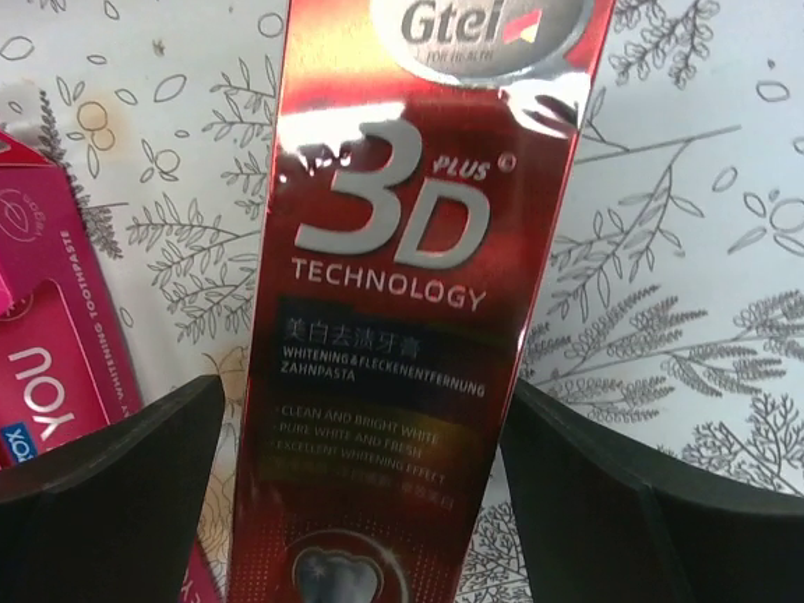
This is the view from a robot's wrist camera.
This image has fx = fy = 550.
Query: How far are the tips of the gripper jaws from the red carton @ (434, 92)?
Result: 8.0 cm
